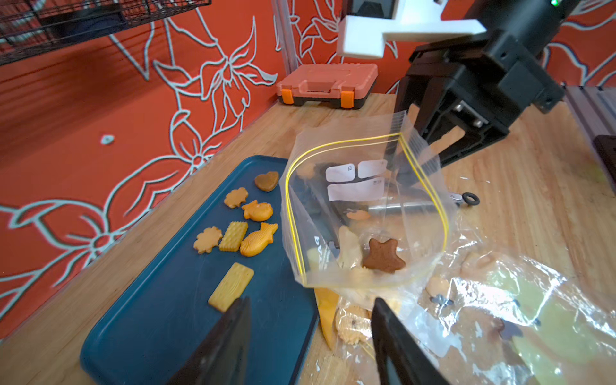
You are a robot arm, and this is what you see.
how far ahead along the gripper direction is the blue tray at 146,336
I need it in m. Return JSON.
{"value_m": 0.096}

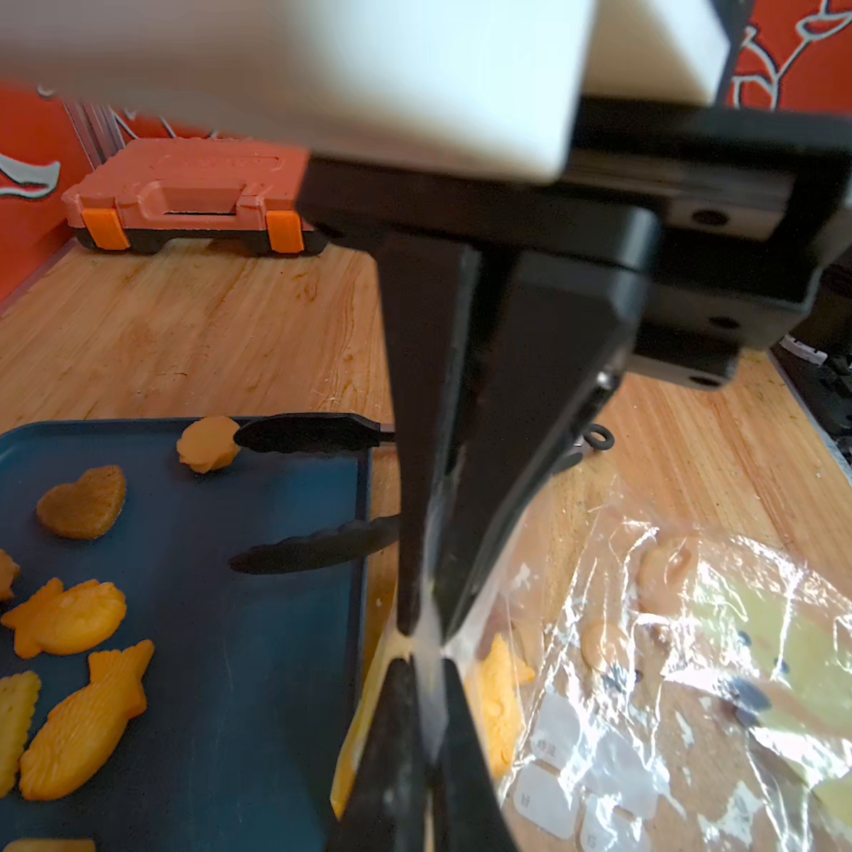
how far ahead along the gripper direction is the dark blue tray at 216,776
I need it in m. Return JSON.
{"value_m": 0.059}

